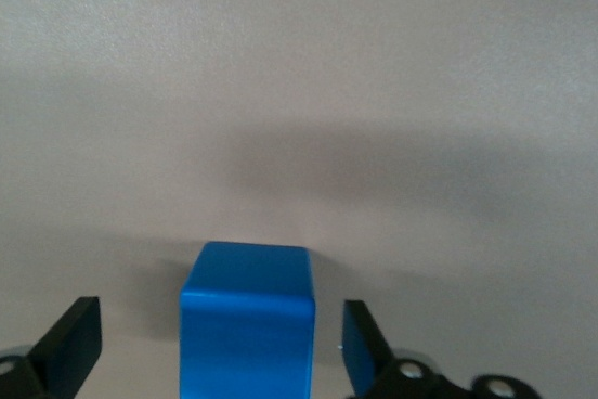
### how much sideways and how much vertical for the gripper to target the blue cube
0.01 m right and 0.01 m up

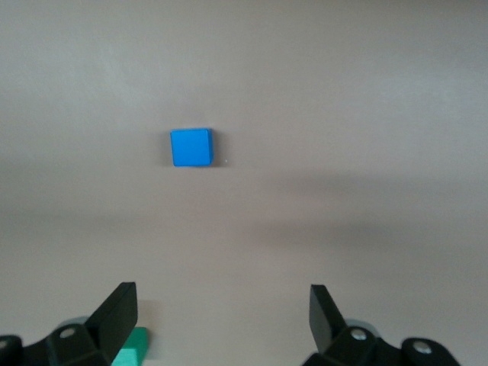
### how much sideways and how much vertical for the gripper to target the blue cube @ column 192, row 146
0.06 m left and 0.08 m up

